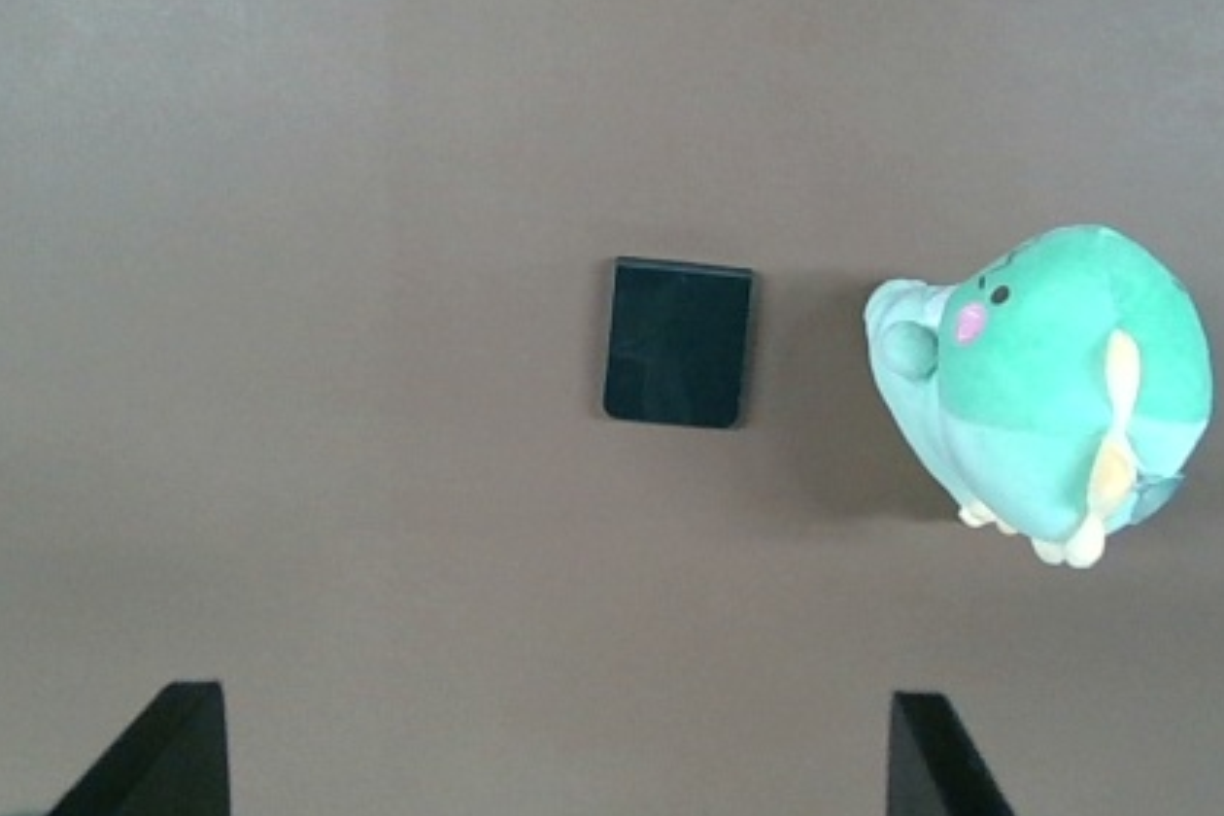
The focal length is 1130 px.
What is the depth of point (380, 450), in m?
0.611
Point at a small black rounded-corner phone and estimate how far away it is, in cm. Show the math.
Location: (677, 339)
Endpoints: (672, 423), (687, 263)
Apparent span = √((687 - 672)² + (423 - 263)²) = 161 px
Real span ≈ 8.5 cm
Depth = focal length × real span / apparent span = 1130 × 8.5 / 161 = 59.7 cm
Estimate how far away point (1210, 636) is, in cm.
61.2
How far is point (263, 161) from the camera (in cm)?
59.5
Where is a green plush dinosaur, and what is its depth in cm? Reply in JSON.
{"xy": [1047, 377], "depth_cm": 42.1}
